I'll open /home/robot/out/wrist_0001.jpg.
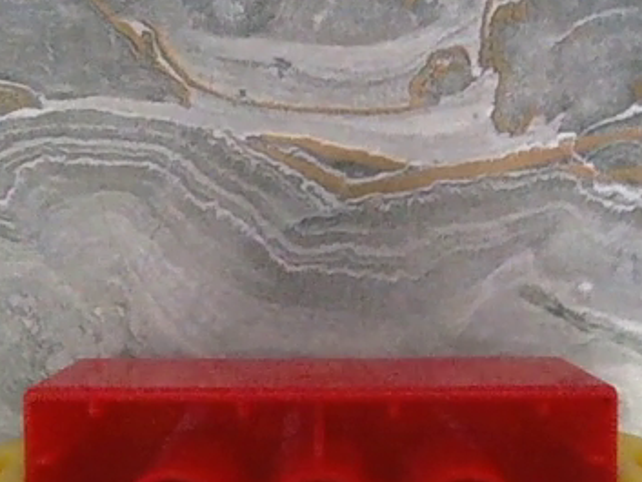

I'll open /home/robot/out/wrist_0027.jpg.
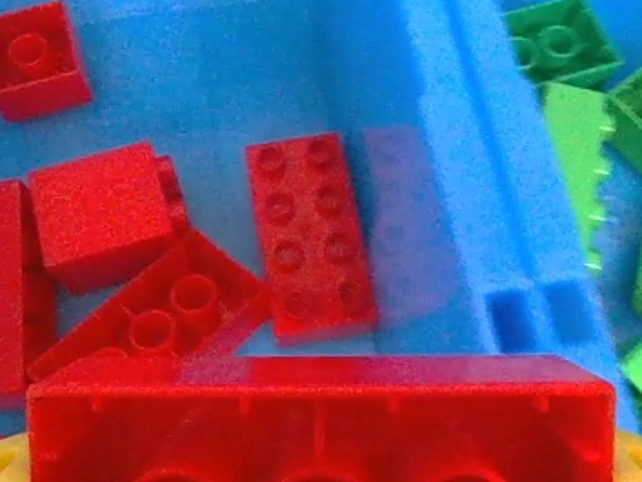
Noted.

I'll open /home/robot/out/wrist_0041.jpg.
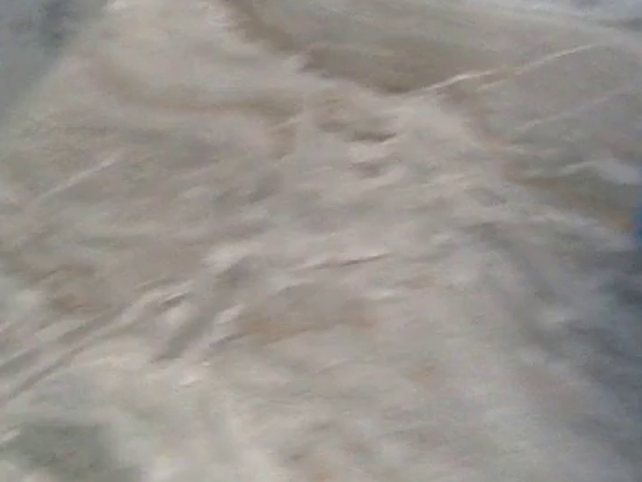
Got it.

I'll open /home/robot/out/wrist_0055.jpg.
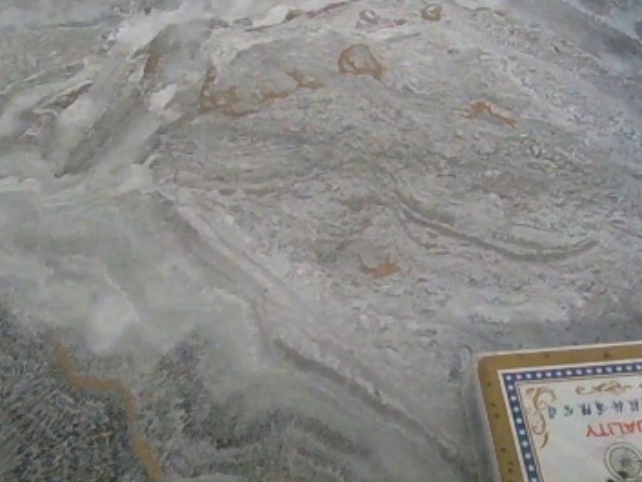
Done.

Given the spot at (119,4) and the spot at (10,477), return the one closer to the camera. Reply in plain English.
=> The spot at (10,477) is nearer.
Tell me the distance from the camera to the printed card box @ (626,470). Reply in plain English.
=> I'd say 13 centimeters.
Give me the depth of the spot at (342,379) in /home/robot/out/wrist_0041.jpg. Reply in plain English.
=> The depth is 32 centimeters.
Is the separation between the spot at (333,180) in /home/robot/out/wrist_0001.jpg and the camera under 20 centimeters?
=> yep
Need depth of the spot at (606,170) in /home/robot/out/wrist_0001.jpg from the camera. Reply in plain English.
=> The camera is 10 centimeters from the spot at (606,170) in /home/robot/out/wrist_0001.jpg.
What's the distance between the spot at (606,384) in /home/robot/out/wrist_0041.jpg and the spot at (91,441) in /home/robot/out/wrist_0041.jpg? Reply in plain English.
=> Estimated: 22 centimeters.
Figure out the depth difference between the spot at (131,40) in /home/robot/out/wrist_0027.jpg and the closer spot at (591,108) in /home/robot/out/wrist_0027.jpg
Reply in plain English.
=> 4 centimeters behind.
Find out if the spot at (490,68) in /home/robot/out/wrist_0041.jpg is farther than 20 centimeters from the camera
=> yep
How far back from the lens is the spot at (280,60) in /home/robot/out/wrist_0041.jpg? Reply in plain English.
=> About 43 centimeters from the camera.
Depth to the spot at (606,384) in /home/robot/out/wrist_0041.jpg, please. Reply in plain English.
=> It's about 31 centimeters away.
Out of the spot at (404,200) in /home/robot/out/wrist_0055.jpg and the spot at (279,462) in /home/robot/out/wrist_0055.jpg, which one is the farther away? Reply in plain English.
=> The spot at (404,200) in /home/robot/out/wrist_0055.jpg, it's more distant.
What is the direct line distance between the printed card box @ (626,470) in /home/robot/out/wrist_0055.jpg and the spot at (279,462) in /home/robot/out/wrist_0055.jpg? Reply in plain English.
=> Looks like 7 centimeters.
